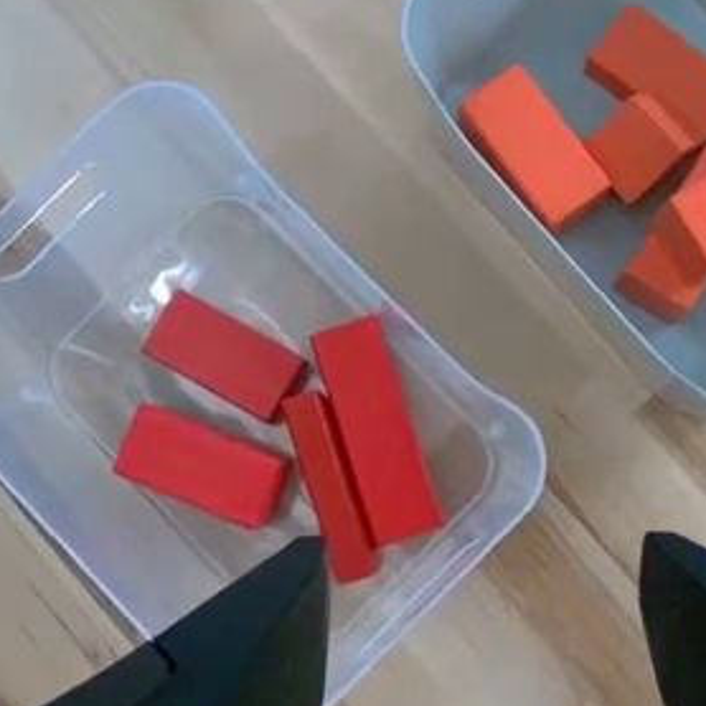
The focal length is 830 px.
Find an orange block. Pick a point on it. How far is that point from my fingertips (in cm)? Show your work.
Where the fingertips would meet: at (496, 566), depth: about 10.9 cm
Orange block: at (521, 135), depth: about 32.0 cm
Forward = object depth - fingertip depth = 32.0 - 10.9 = 21.1 cm
Right of the fingertips: about 3.0 cm
Down from the fingertips: about -13.2 cm
Straight-line distance = sqrt(forward^2 + right^2 + down^2) = sqrt(21.1^2 + 3.0^2 + (-13.2)^2) = 25.1 cm
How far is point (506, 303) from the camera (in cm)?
34.8
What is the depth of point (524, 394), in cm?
34.5
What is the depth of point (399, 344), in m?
0.349
